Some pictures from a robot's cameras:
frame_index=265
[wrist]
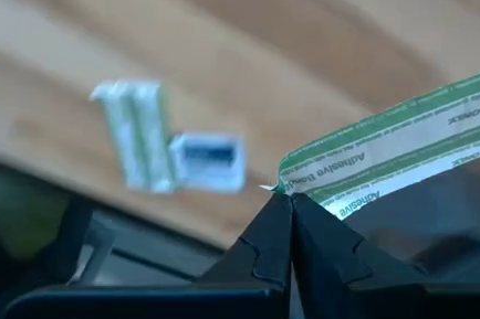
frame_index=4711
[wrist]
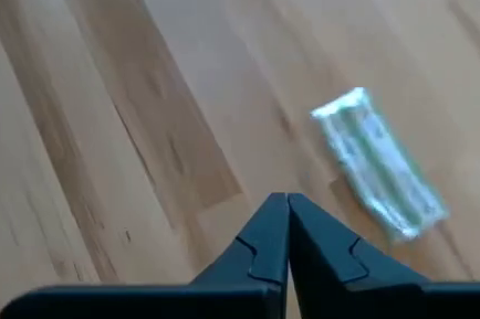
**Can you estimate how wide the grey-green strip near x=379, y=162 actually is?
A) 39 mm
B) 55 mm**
A

